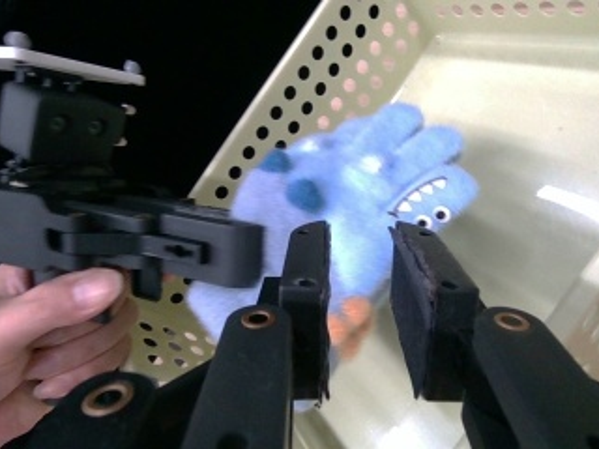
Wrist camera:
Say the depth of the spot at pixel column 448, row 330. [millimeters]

around 72 millimeters

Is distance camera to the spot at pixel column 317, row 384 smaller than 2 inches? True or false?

false

